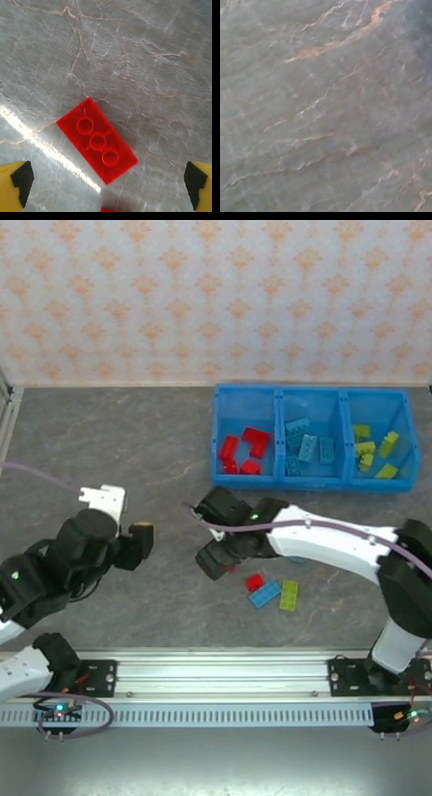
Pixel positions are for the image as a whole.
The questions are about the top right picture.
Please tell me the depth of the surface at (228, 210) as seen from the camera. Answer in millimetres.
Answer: around 323 mm
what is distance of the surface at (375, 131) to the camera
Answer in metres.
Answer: around 0.351 m
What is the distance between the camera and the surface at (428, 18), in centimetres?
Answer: around 40.9 cm
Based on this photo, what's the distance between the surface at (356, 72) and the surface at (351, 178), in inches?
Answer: around 4.0 in
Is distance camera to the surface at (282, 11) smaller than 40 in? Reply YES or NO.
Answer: YES
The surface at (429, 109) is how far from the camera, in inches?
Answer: around 14.1 in
